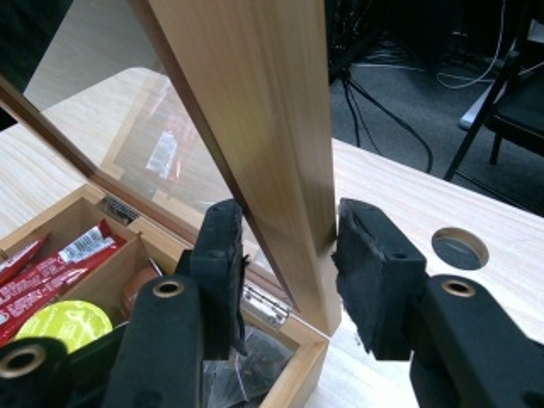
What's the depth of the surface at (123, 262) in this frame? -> 0.257 m
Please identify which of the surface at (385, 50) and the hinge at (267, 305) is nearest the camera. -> the hinge at (267, 305)
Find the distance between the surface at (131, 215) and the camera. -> 0.276 m
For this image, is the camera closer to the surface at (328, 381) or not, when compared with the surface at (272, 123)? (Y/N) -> N
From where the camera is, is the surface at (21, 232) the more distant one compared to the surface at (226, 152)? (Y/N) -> Y
